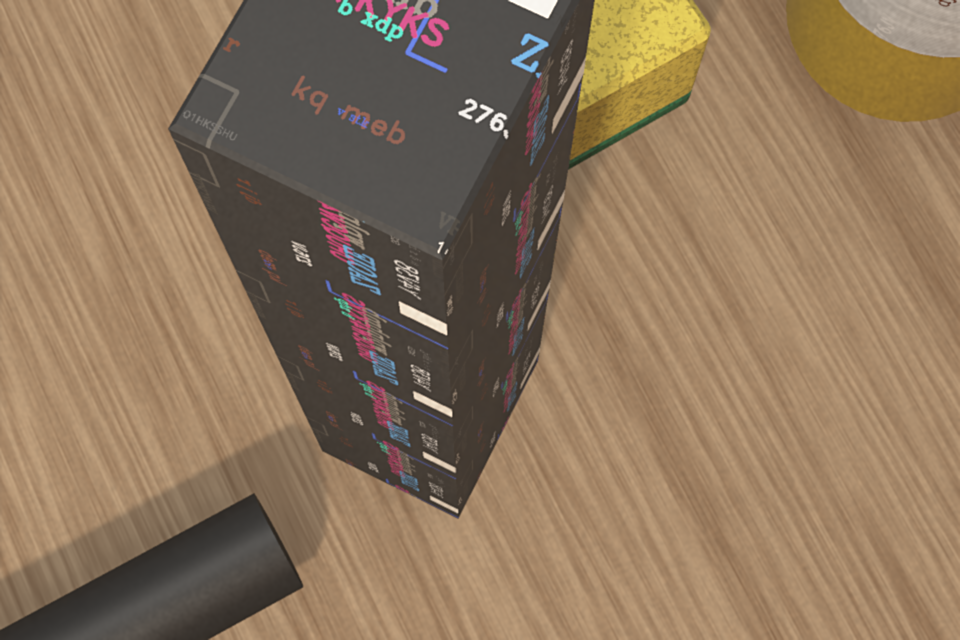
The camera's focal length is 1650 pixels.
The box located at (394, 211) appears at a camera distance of 19.4 cm.
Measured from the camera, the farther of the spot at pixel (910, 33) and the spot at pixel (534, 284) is the spot at pixel (910, 33).
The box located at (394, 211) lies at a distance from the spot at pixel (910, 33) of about 21.9 cm.
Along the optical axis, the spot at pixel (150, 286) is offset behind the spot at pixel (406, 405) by 12.0 cm.
